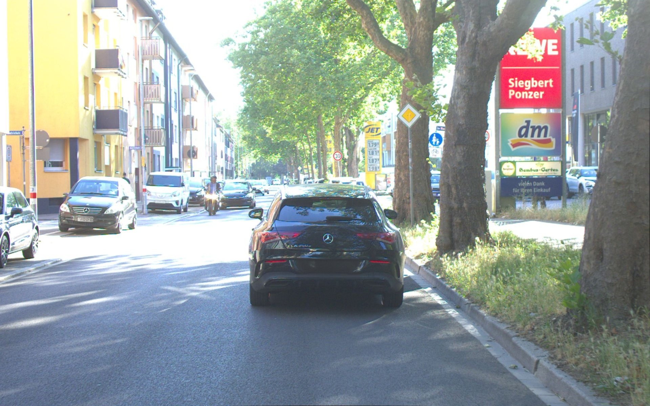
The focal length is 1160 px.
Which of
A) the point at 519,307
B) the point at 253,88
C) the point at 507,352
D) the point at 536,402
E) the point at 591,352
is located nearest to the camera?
the point at 536,402

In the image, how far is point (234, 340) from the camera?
10903 mm

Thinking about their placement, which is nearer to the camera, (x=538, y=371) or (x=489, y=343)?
(x=538, y=371)

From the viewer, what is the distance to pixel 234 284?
1629 centimetres

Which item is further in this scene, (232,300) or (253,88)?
(253,88)

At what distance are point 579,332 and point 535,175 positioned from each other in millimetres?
28300

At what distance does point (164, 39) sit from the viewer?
239 ft

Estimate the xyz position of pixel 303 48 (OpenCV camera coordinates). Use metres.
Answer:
(-1.13, -8.52, 66.22)

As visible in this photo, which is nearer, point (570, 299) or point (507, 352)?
point (570, 299)

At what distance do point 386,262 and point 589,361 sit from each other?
4.03 meters

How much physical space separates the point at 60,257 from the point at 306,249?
11.9 metres

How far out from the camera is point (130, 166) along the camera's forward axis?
62763 millimetres

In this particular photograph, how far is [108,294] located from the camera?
606 inches

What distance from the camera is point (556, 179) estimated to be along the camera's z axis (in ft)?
122

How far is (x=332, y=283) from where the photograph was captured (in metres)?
12.3

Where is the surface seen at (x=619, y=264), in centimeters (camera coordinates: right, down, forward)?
(240, 53, 939)

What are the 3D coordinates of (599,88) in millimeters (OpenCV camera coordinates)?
(18519, -7333, 77795)

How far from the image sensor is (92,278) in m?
17.9

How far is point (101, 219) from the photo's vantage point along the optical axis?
32.6m

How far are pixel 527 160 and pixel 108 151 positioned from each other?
2583 cm

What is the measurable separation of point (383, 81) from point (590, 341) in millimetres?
56177

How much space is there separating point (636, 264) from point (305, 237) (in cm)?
404

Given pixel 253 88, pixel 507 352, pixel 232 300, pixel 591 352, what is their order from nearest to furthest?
pixel 591 352 < pixel 507 352 < pixel 232 300 < pixel 253 88
